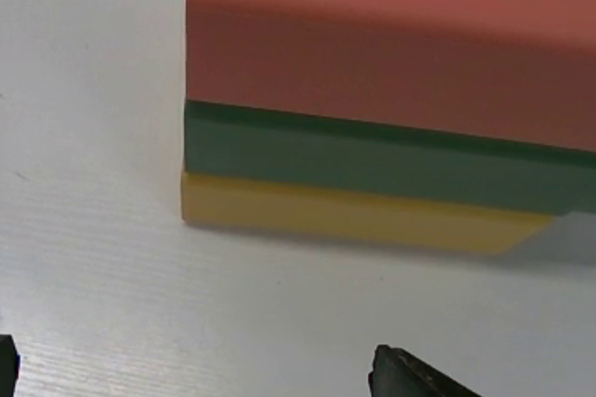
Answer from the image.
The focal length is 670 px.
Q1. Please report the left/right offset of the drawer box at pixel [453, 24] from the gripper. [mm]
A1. right by 78 mm

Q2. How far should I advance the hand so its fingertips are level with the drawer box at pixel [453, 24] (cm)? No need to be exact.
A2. 11 cm

